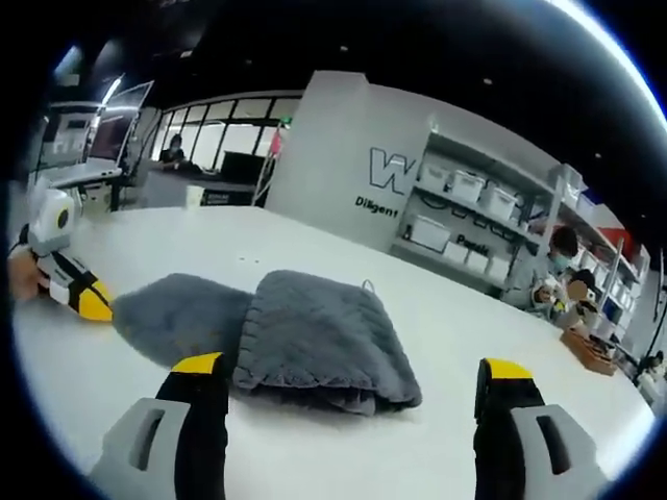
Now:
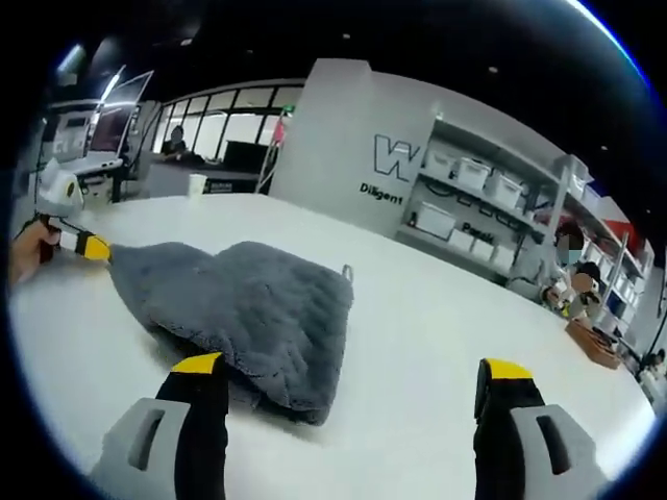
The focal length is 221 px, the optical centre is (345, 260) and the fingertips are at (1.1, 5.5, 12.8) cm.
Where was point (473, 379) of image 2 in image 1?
[473, 382]
